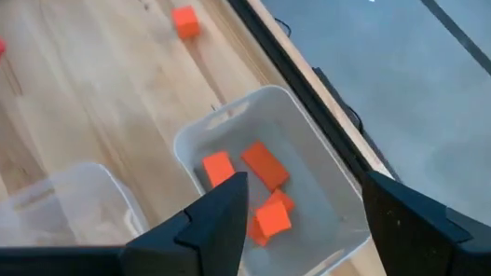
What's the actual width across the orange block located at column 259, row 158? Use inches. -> Just about 1.2 inches.
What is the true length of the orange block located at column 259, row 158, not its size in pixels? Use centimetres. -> Around 6.1 centimetres, longest side.
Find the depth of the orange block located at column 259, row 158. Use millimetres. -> That's 376 millimetres.
